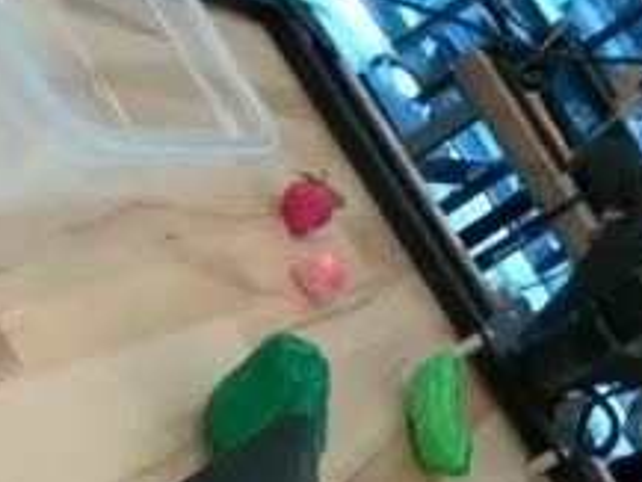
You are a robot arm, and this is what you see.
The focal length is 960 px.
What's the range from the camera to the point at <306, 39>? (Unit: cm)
80.9

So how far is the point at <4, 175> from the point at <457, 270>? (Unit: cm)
53.1

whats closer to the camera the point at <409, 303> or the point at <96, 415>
point at <96, 415>

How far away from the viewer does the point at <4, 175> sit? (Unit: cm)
32.5

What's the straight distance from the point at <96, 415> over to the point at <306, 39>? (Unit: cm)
52.6

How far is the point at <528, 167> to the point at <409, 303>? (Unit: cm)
148.1

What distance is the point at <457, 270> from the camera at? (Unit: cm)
80.7

